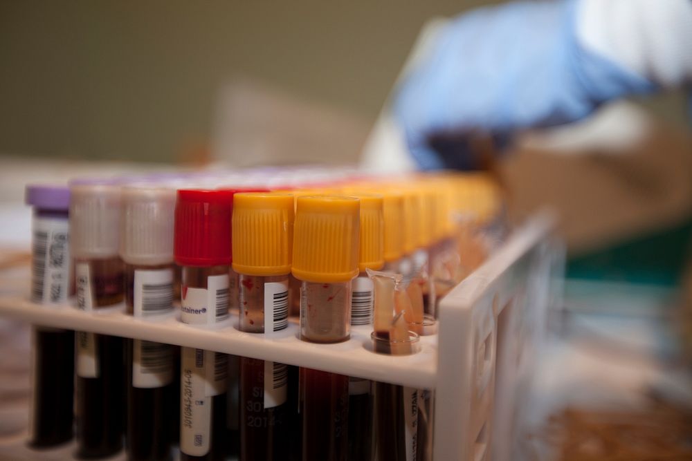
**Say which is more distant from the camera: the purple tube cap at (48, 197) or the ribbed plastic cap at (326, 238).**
the purple tube cap

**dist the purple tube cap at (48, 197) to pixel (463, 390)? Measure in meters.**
approximately 0.157 m

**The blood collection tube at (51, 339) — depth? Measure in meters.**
approximately 0.259 m

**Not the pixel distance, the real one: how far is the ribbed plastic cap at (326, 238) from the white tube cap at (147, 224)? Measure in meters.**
approximately 0.063 m

